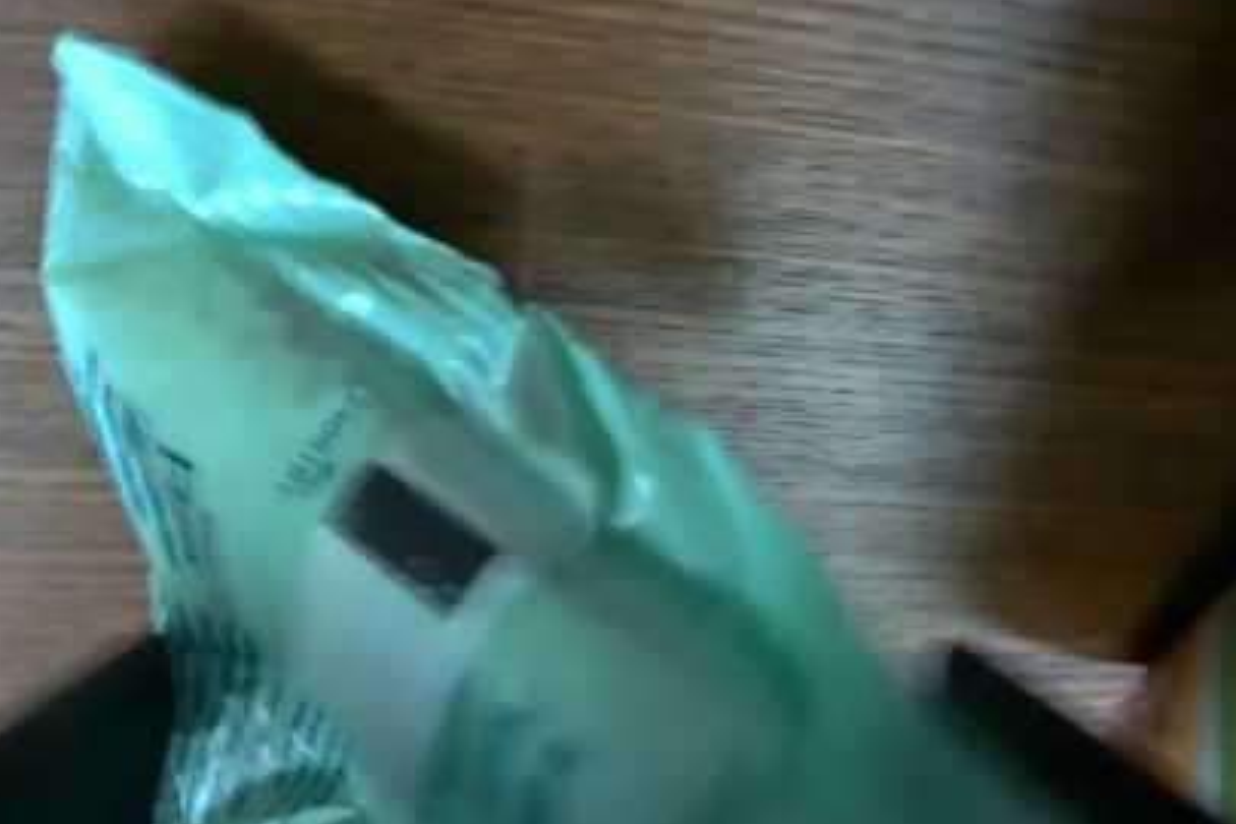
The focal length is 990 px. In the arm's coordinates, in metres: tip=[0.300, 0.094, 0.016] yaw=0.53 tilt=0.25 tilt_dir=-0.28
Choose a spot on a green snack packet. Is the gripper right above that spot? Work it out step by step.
Green snack packet: pixel (532, 669)
Going straight down, the gripper lands at: (512, 487)
Error right in the image ≈ -0.004 m
Error up in the image ≈ 0.020 m, after correcting for the viewing angle (in raw pixels, the point is below the landing spot)
Image right, in the arm's axes = (cos(yaw), sin(yaw)) = (cos(0.53), sin(0.53)) = (0.863, 0.506)
Image up, in the arm's axes = (-sin(yaw), cos(yaw)) = (-0.506, 0.863)
Move = error right × image right + error up × image up = -0.004 × (0.863, 0.506) + 0.020 × (-0.506, 0.863) = (-0.014, 0.015) m
Goal = tip + move = (0.300, 0.094) + (-0.014, 0.015) = (0.286, 0.109) m
Distance to move = √((-0.014)² + 0.015²) = 0.021 m
Lined up (within 0.02 m)? 0.021 ≥ 0.02, so no
